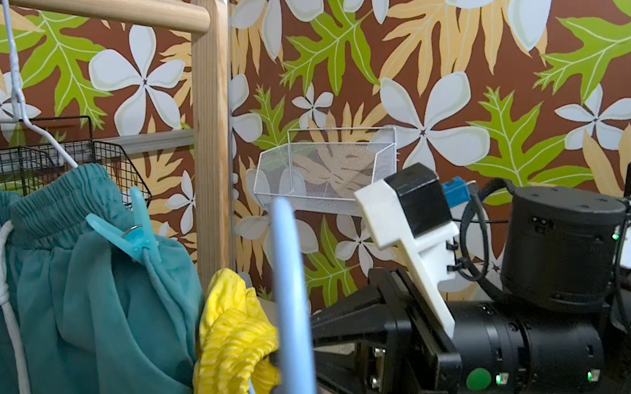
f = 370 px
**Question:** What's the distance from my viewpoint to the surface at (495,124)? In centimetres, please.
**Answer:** Roughly 67.3 cm.

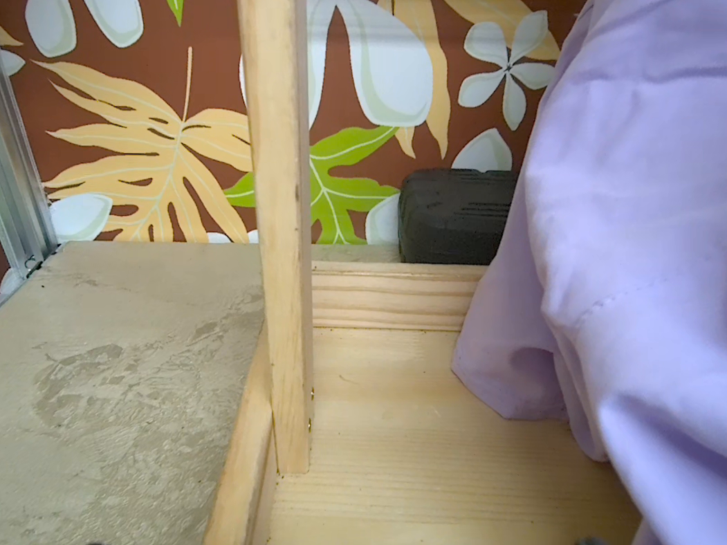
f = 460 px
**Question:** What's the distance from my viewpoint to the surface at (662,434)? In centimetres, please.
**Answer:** Roughly 13.3 cm.

